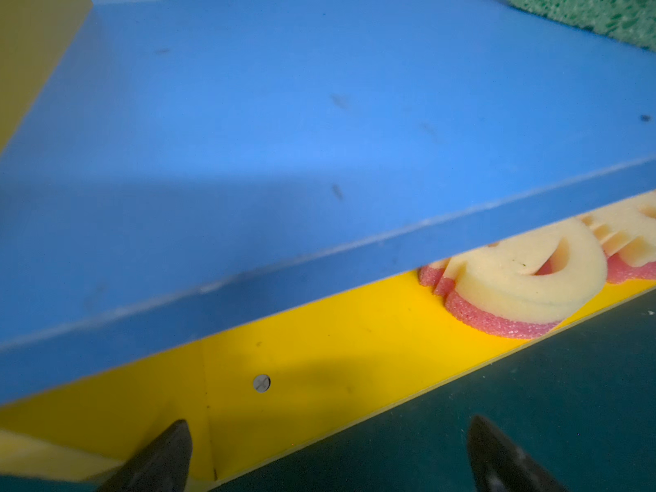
does the blue board at 323,149 sit further than 0.1 m away from the lens
Return a boolean.
Answer:
false
whether pixel 212,65 is farther from the viewer than pixel 552,263
Return a boolean.
Answer:
false
Compute the depth of pixel 648,266 in camera coordinates.
Answer:
~0.199 m
Okay, pixel 279,150 versus pixel 652,282: which one's closer to the camera?
Answer:
pixel 279,150
How far back from the lens is pixel 519,150?
Answer:
~0.068 m
